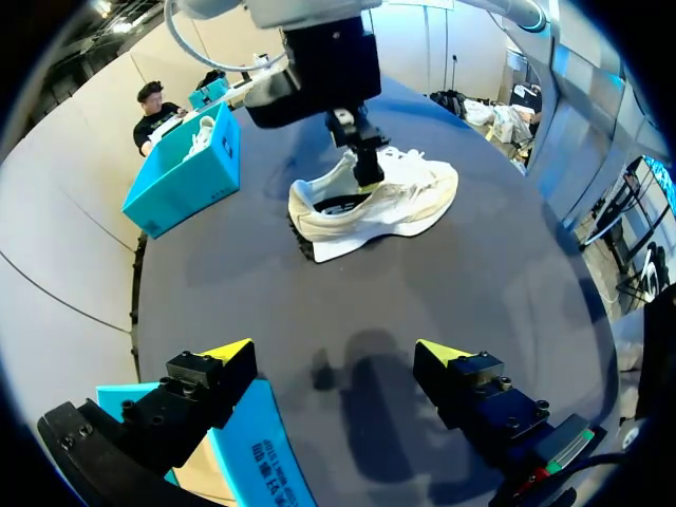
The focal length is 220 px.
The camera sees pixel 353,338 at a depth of 11.2 in.
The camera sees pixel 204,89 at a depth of 43.7 in.
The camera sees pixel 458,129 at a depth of 18.2 in.
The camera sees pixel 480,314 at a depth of 10.4 in.
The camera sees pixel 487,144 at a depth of 16.7 in.
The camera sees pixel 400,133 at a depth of 18.7 in.
